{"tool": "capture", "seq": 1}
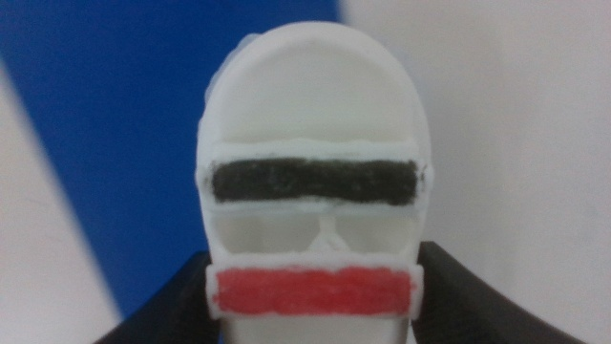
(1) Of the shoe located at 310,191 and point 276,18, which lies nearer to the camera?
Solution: the shoe located at 310,191
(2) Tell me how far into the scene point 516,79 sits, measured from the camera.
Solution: roughly 145mm
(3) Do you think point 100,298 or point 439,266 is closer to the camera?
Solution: point 439,266
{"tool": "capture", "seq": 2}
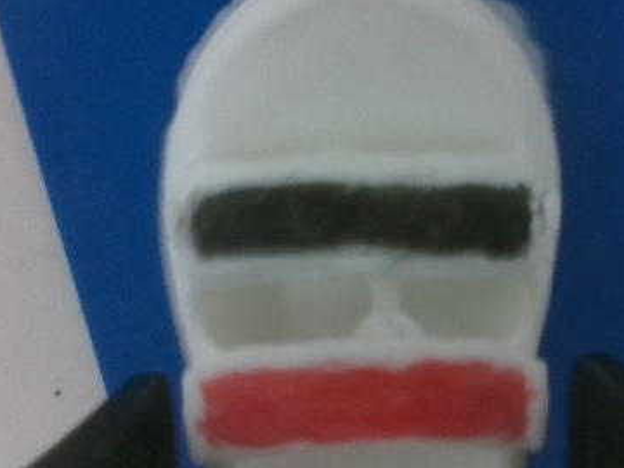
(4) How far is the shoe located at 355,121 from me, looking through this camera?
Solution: roughly 97mm
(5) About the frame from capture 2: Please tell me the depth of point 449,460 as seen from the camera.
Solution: roughly 99mm
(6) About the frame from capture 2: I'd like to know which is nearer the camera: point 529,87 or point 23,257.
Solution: point 529,87
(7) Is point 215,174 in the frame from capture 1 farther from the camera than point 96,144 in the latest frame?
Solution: no
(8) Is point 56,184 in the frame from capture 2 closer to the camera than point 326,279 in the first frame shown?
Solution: no
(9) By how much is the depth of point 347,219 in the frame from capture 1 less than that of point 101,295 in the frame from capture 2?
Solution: 48mm
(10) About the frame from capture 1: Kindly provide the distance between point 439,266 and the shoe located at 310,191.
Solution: roughly 37mm
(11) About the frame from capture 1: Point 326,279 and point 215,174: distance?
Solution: roughly 32mm
